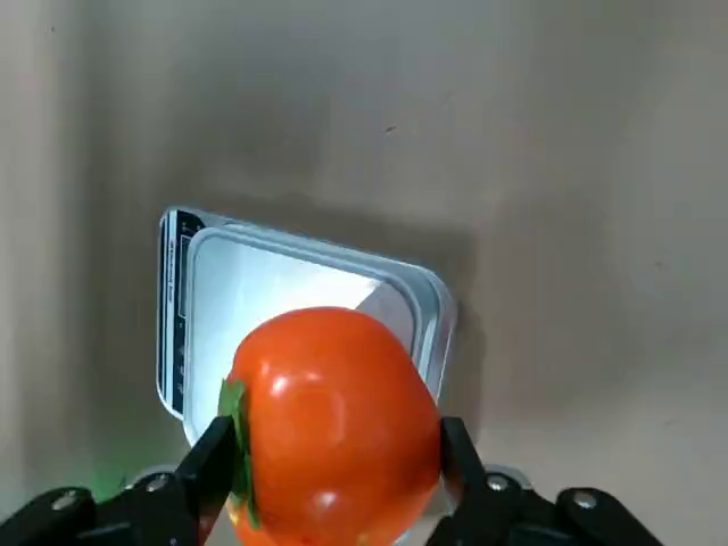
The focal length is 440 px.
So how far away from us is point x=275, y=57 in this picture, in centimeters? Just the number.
23.5
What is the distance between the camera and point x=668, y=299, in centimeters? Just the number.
16.2
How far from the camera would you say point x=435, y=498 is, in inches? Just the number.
8.9
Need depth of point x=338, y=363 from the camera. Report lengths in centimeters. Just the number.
12.7
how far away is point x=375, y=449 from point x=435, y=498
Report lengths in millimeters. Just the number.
128
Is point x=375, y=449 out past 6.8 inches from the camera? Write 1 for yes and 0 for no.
0
